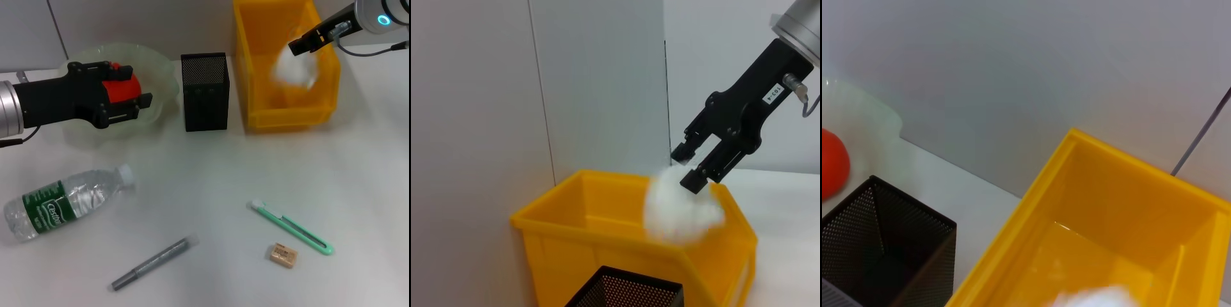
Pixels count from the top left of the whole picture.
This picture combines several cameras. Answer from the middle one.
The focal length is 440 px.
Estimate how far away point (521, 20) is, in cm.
44.5
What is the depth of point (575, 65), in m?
0.542
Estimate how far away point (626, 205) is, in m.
0.531
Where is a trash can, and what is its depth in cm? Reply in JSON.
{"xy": [595, 224], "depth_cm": 55.6}
